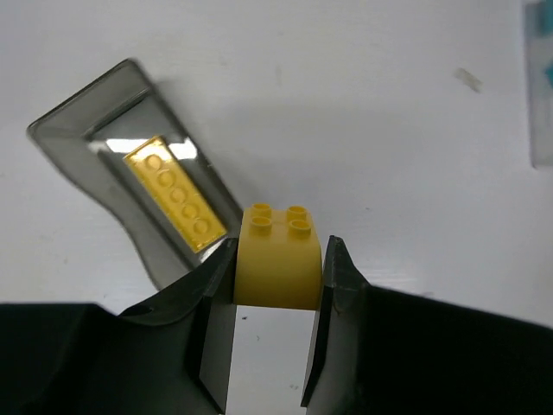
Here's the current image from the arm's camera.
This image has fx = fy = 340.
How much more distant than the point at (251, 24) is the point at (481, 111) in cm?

4.4 cm.

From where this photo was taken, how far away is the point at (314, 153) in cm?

29.7 cm.

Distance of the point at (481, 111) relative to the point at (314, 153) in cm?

16.4 cm.

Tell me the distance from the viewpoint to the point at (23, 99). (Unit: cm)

25.5 cm.

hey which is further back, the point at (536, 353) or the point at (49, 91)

The point at (49, 91).

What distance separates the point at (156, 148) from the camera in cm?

26.0 cm.

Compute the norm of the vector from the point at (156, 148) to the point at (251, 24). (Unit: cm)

12.3 cm.

